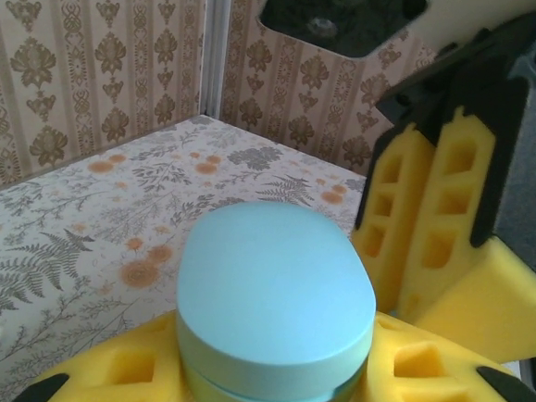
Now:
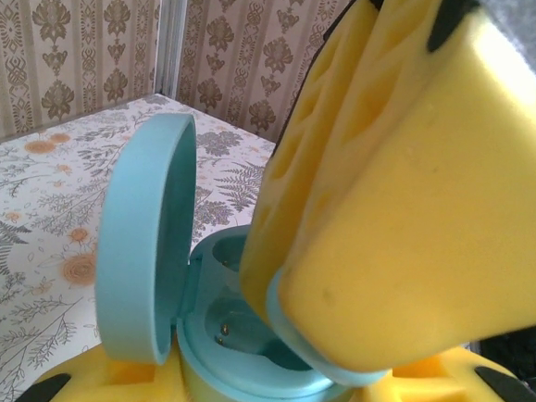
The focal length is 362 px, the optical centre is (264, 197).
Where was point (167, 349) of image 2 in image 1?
moved
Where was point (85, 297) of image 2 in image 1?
[141, 298]
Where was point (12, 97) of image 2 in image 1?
[77, 124]
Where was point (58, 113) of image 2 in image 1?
[115, 136]
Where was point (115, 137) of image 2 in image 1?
[165, 156]
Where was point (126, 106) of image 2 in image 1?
[174, 128]
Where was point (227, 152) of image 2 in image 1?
[267, 166]
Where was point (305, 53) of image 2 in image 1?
[341, 68]
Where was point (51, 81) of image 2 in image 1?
[109, 109]
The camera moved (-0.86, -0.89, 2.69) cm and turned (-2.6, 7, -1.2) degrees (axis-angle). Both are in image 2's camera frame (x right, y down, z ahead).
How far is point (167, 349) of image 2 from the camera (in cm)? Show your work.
Match in image 1: it moved, so can't triangulate
Estimated depth ≈ 7.2 cm
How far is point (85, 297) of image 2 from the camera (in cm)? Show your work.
Match in image 1: (141, 298)
Lens distortion: small
With the camera's turn undone = (141, 298) rotated by (2.6, -7, 1.2) degrees = (89, 282)
Parallax in y = 282 − 297 = -15 px
Pixels from centre = 282 − 197 = 85 px
Depth = (focal length × move down − pixels from centre × move ahead) ÷ parallax = (362 × (-0.89) − 85 × 2.69) ÷ (-15) = (-322.18 − 228.65) ÷ (-15) = -550.83 ÷ (-15) = 36.7 cm
